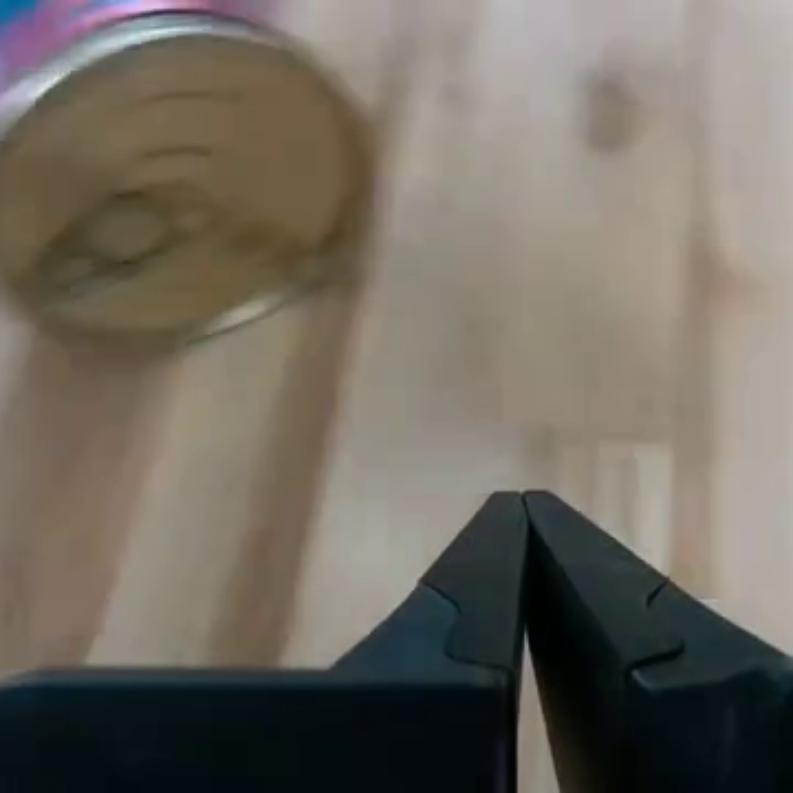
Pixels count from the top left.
Q: how far ahead of the gripper tips is the tin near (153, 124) along its axis
A rough figure will do.
A: about 0.06 meters
Q: what in-plane offset gets the end effector aligned with the tin in the wrist cam view
A rough figure will do.
A: 0.07 meters left; 0.06 meters up
